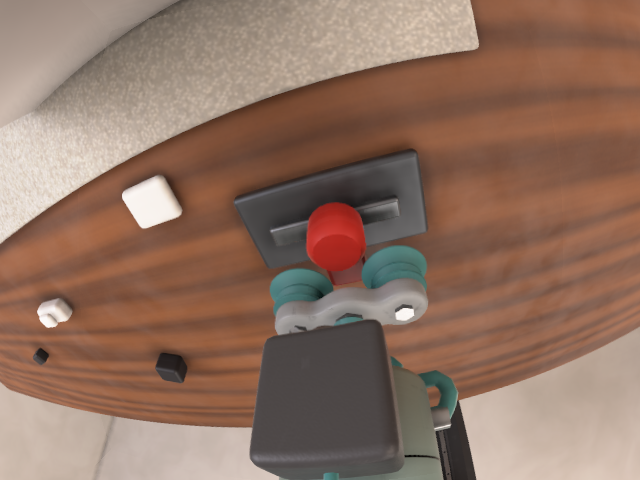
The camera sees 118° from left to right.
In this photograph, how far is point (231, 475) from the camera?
161.2 cm

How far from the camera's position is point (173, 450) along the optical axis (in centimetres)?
183.0

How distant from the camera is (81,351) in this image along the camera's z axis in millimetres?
292

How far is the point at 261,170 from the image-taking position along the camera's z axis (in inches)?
6.17

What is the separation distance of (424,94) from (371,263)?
0.085 metres

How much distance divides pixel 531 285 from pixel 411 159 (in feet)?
0.534

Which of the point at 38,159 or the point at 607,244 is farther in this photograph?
the point at 607,244

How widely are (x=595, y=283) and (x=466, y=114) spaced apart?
23.1 cm

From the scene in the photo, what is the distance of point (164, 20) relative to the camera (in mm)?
101

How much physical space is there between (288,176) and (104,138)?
10.6cm

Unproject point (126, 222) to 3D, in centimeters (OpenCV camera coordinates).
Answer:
(-12.7, -1.2, 17.6)

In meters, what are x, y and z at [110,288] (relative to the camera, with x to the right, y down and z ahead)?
(-0.175, 0.040, 0.215)

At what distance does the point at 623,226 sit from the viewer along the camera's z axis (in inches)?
6.80

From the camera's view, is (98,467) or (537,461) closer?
(537,461)

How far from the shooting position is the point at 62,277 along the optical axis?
211 mm

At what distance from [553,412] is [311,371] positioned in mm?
2146

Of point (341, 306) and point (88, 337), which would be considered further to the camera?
point (88, 337)

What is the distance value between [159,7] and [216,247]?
140 millimetres

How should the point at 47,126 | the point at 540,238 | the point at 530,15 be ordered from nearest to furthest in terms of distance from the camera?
1. the point at 530,15
2. the point at 47,126
3. the point at 540,238

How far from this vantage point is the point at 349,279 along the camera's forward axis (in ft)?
0.548

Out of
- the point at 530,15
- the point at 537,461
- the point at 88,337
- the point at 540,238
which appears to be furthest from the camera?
the point at 537,461

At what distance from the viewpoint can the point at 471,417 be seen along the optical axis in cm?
151.6

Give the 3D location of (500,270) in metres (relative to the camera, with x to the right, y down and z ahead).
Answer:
(0.132, 0.022, 0.199)
